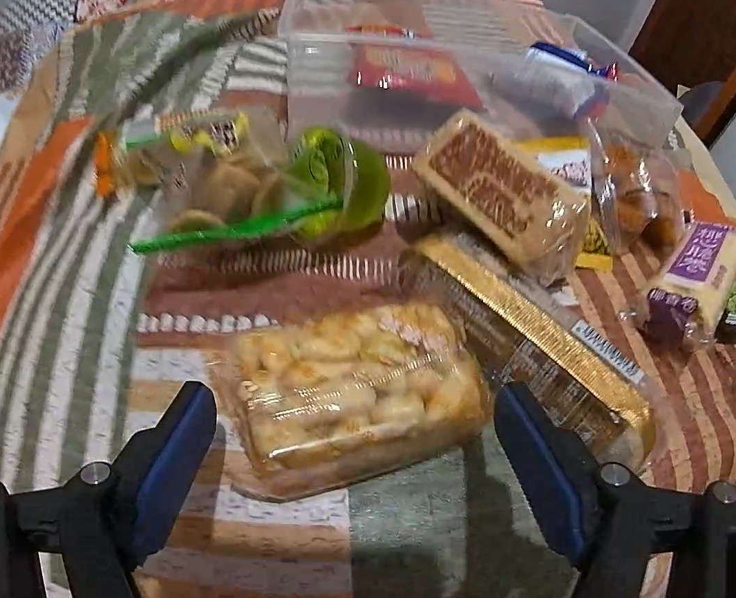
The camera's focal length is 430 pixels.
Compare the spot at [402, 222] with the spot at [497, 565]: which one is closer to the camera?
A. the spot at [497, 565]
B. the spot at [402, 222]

A. the spot at [497, 565]

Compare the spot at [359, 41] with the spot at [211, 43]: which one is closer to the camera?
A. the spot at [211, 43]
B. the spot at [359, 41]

B. the spot at [359, 41]

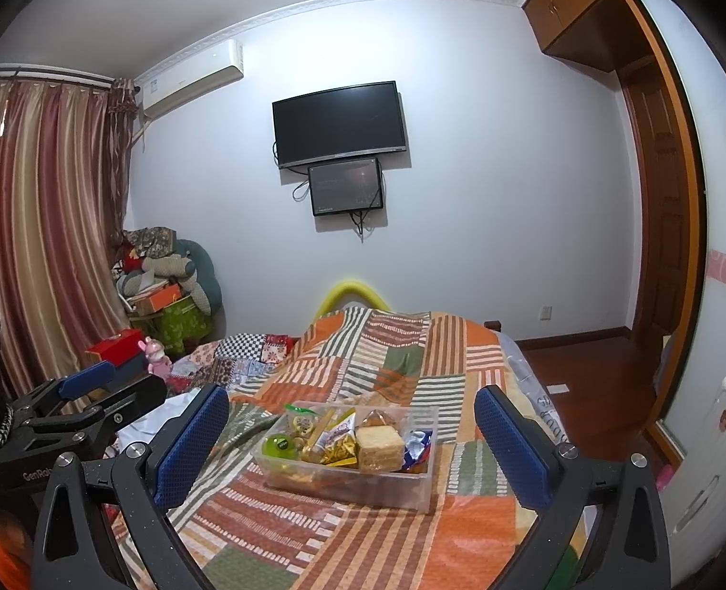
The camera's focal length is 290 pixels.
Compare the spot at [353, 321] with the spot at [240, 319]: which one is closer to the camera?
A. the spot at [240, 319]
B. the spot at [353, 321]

B. the spot at [353, 321]

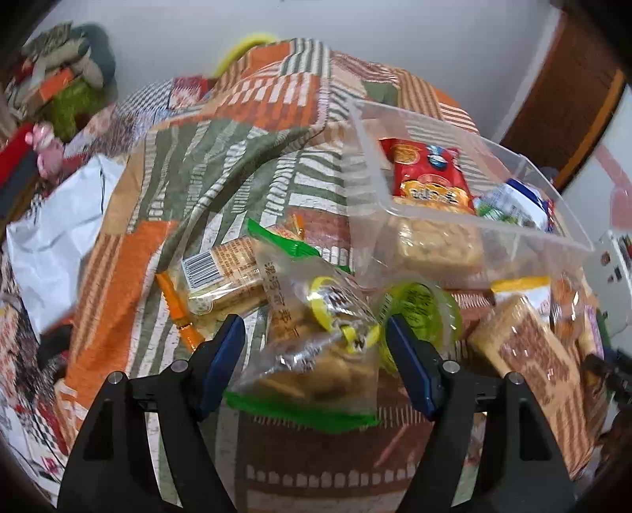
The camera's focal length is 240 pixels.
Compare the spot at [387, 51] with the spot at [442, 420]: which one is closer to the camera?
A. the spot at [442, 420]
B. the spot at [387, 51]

A. the spot at [442, 420]

